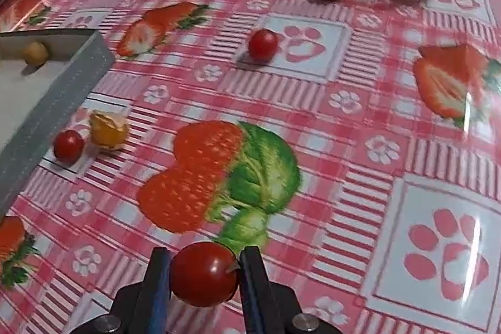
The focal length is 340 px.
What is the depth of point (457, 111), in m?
0.164
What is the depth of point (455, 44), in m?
0.191
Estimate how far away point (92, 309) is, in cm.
16.6
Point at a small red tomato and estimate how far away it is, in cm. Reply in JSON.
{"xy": [205, 274], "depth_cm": 11.0}
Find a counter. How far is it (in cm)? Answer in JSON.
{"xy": [408, 104], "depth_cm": 17.8}
